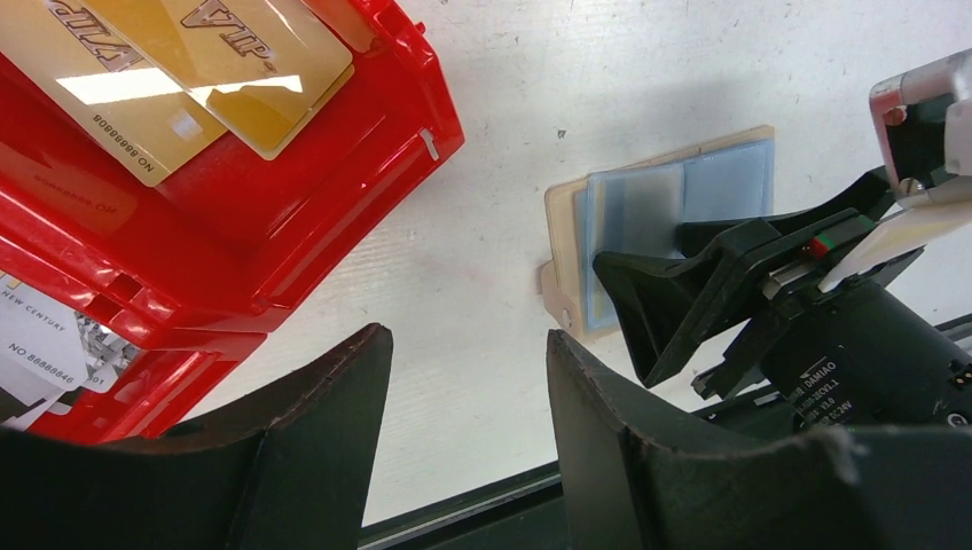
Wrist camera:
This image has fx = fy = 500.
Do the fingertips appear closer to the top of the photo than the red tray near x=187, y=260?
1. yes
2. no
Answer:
2
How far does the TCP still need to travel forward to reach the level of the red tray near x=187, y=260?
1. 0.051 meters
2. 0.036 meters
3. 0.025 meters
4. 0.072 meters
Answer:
2
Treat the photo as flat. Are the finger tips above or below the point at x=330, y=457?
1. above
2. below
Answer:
1
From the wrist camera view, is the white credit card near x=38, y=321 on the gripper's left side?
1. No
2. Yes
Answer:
2
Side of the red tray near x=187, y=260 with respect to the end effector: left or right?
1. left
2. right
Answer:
1
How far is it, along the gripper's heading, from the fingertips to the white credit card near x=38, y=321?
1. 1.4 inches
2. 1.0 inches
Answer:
2
